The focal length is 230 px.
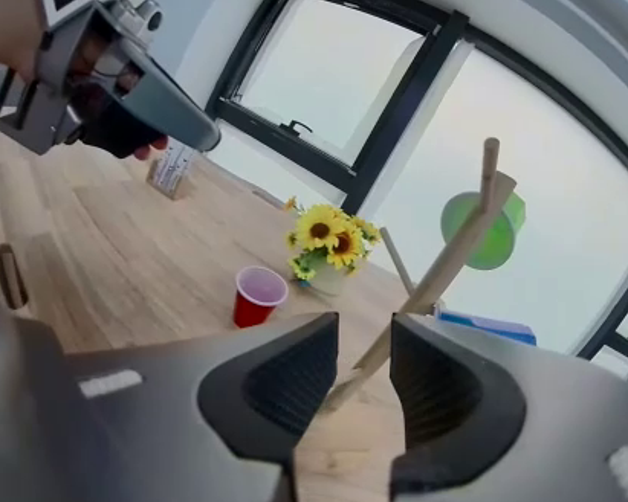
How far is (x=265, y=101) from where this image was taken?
3.444 feet

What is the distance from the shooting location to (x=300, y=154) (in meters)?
1.005

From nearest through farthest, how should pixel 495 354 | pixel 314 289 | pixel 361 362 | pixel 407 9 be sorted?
pixel 495 354 < pixel 361 362 < pixel 314 289 < pixel 407 9

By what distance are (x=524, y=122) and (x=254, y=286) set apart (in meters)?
1.174

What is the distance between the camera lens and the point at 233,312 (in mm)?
372

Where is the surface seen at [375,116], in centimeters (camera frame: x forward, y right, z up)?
(86.8, 25.2, 58.5)

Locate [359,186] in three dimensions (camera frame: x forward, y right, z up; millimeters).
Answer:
(915, 186, 264)

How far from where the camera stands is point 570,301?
0.783 meters

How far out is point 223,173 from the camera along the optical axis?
803mm

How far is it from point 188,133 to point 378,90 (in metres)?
0.990

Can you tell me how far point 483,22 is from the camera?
46.5 centimetres

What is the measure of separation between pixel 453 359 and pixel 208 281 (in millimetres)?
401

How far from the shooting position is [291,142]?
100.4 cm

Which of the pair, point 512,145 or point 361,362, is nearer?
point 361,362

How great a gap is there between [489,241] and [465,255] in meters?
0.032

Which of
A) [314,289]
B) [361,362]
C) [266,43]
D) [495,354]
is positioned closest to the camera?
[495,354]

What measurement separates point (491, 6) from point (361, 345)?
3.803 ft

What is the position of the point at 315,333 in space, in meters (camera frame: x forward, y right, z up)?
(0.092, 0.000, -0.032)

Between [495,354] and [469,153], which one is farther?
[469,153]

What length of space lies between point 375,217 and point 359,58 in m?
0.758

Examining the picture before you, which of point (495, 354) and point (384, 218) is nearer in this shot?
point (495, 354)

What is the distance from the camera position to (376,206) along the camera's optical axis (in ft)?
3.305

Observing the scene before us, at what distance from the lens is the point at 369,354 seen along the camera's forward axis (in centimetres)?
22.3
